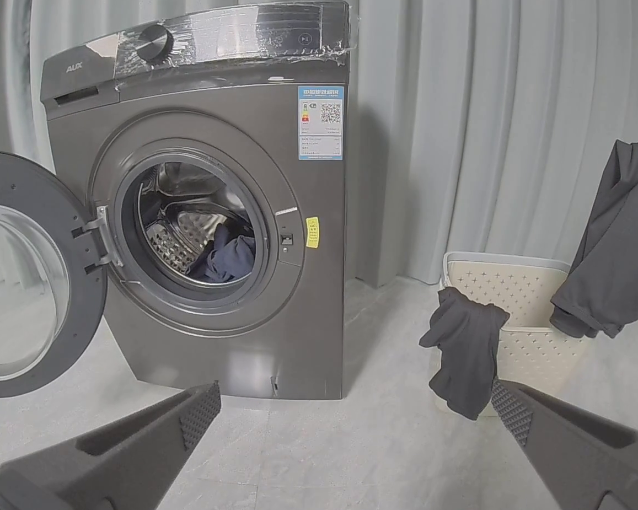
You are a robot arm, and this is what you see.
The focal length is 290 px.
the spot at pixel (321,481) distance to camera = 0.527 metres
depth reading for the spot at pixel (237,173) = 0.456 metres
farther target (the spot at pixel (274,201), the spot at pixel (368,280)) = the spot at pixel (368,280)
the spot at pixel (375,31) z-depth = 0.756 metres
